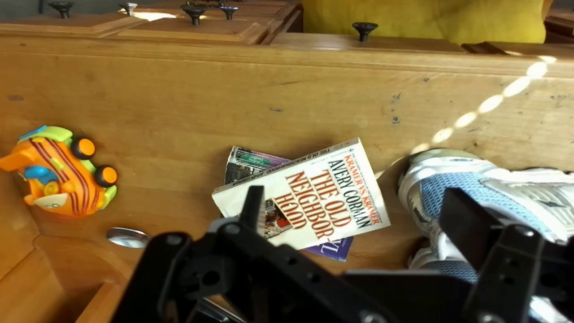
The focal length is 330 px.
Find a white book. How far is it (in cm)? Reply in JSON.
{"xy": [323, 196], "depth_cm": 35.9}
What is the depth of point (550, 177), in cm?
34.8
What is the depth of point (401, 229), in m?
0.429
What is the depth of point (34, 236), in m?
0.506
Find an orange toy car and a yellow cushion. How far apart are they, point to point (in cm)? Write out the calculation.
Orange toy car: pixel (72, 185), depth ≈ 38.7 cm
Yellow cushion: pixel (473, 21), depth ≈ 50.1 cm
Gap in the image plane ≈ 58.6 cm
Depth gap = 50.1 − 38.7 = 11.4 cm
Total distance = √(gap in the image plane² + depth gap²) = √(58.6² + 11.4²) = 59.7 cm
